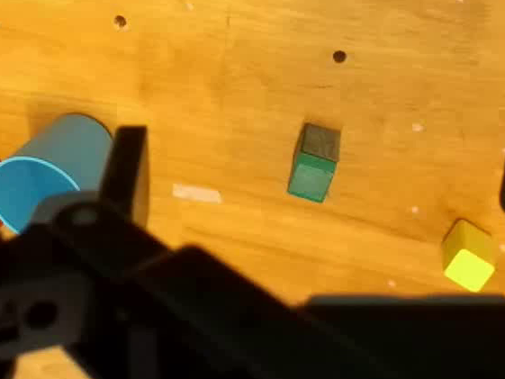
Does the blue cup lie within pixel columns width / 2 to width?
no
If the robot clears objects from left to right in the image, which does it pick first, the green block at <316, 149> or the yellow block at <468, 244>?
the green block
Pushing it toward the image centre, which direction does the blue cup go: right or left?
right
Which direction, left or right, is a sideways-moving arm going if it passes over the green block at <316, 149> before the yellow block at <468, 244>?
right
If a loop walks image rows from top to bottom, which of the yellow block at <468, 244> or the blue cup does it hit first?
the blue cup
